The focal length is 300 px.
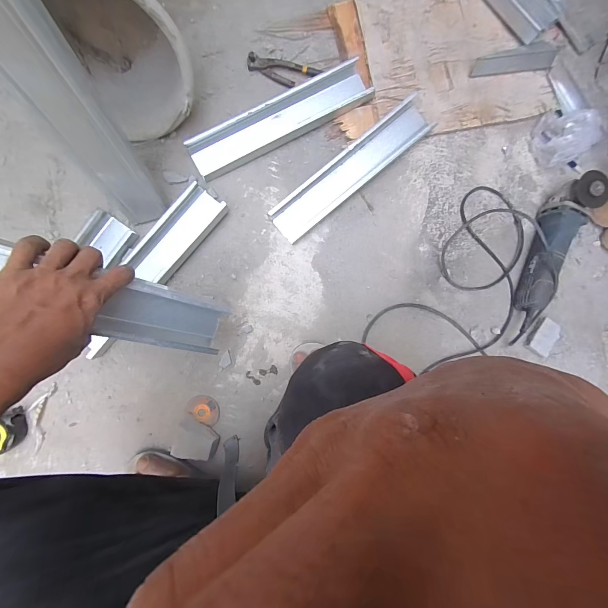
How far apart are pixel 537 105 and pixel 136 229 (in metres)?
0.89

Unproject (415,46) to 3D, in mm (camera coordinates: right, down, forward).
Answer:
(233, -537, 636)

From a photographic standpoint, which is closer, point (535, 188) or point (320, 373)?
point (320, 373)

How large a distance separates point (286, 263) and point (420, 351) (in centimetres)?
33.2

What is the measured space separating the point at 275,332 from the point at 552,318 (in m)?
0.60

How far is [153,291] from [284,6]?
685mm

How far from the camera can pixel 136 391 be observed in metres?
0.58

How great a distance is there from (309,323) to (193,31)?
625 mm

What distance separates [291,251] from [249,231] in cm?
9.3

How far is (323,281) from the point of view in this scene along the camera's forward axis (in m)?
0.62

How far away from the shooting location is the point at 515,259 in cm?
65.1

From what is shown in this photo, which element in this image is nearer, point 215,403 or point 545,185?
point 215,403

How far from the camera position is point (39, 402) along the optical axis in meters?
0.57

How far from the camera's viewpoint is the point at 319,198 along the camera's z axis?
2.027 ft

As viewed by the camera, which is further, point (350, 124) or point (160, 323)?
point (350, 124)

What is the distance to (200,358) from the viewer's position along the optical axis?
59.7 centimetres

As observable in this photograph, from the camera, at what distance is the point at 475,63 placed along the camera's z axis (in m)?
0.65

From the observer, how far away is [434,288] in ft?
2.09

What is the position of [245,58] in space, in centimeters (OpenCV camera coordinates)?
(-12.1, -50.5, 62.6)

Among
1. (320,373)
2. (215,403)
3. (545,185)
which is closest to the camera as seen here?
(320,373)

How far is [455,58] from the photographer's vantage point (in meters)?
0.64

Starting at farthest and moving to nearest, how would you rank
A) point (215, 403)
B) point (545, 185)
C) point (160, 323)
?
point (545, 185), point (215, 403), point (160, 323)

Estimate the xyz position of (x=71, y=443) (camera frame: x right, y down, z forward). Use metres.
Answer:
(-0.441, 0.264, 0.579)
